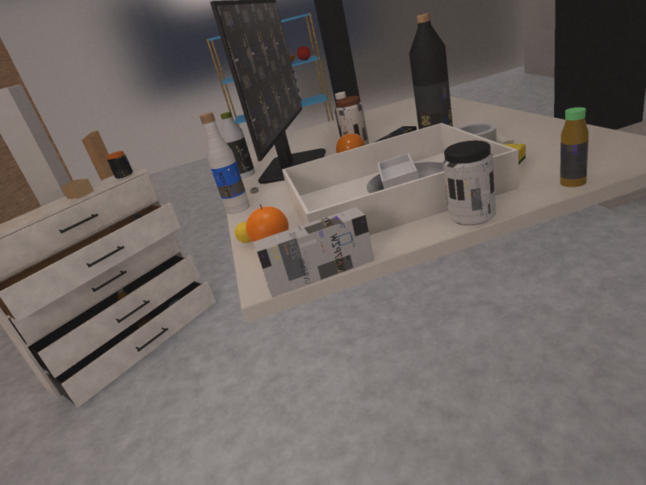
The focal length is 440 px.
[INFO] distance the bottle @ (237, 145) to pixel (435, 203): 67 cm
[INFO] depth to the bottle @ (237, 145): 125 cm
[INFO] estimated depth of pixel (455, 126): 127 cm
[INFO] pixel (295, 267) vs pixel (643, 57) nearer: pixel (295, 267)
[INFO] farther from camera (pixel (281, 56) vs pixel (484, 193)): pixel (281, 56)
